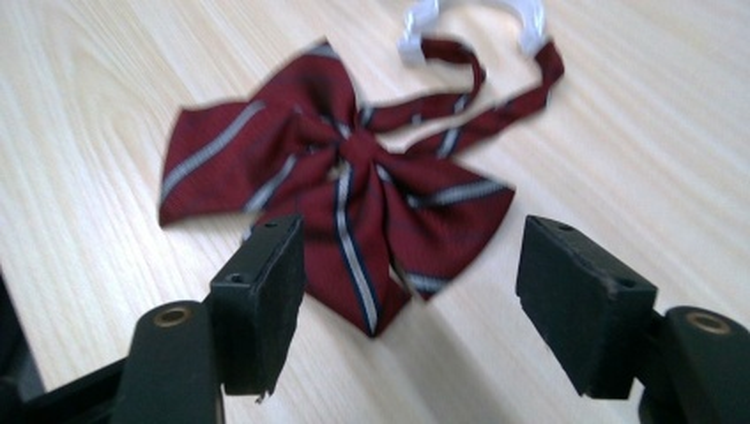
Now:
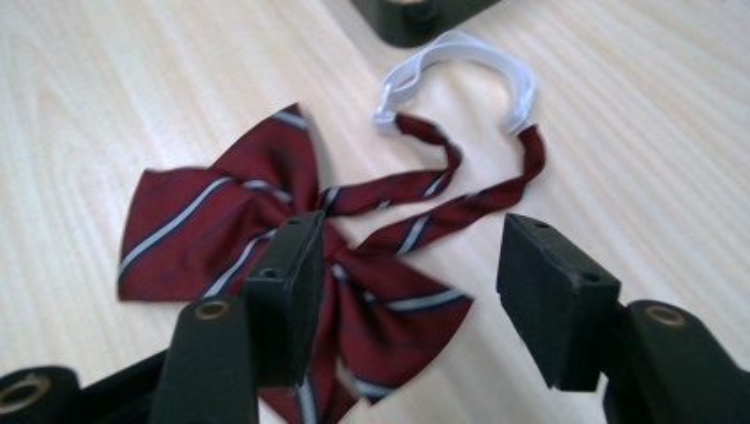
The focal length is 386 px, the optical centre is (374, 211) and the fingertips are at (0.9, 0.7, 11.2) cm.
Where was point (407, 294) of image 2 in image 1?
[452, 188]
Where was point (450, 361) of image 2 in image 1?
[498, 253]
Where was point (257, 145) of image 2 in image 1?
[292, 77]
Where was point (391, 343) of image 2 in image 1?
[438, 239]
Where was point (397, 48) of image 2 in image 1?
out of view
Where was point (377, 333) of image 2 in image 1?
[424, 229]
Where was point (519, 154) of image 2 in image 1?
[537, 72]
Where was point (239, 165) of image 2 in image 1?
[275, 94]
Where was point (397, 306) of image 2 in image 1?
[443, 200]
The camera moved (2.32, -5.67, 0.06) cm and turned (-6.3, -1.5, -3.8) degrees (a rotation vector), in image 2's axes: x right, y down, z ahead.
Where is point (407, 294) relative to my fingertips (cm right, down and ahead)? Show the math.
In image 1: (452, 188)
Lens distortion: small
Corrected for the turn = (452, 188) rotated by (6.3, 1.5, 3.8) degrees = (466, 150)
Parallax in y = 150 - 294 = -144 px
Pixels from centre = 150 - 211 = -61 px
Depth = (focal length × move down - pixels from centre × move ahead) / parallax = (386 × (-5.67) - (-61) × 0.06) / (-144) = (-2188.62 - (-3.66)) / (-144) = -2184.96 / (-144) = 15.2 cm
Right of the camera = (x - centre x) × depth / focal length = (407 - 374) × 15.2 / 386 = 1.3 cm
Down from the camera = (y - centre y) × depth / focal length = (294 - 211) × 15.2 / 386 = 3.3 cm
From the fingertips = (right, down, depth) - fingertips = (1.3, 3.3, 15.2) - (0.9, 0.7, 11.2) = (0.4, 2.6, 4.0) cm
Between the fingers? no
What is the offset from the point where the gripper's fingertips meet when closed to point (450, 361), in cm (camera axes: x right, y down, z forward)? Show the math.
In image 1: (498, 253)
Lens distortion: small
Corrected for the turn = (498, 253) rotated by (6.3, 1.5, 3.8) degrees = (507, 219)
Parallax in y = 219 - 361 = -142 px
Pixels from centre = 219 - 211 = 8 px
Depth = (focal length × move down - pixels from centre × move ahead) / parallax = (386 × (-5.67) - 8 × 0.06) / (-142) = (-2188.62 - 0.48) / (-142) = -2189.1 / (-142) = 15.4 cm
Right of the camera = (x - centre x) × depth / focal length = (450 - 374) × 15.4 / 386 = 3.0 cm
Down from the camera = (y - centre y) × depth / focal length = (361 - 211) × 15.4 / 386 = 6.0 cm
From the fingertips = (right, down, depth) - fingertips = (3.0, 6.0, 15.4) - (0.9, 0.7, 11.2) = (2.1, 5.3, 4.2) cm
Between the fingers? no
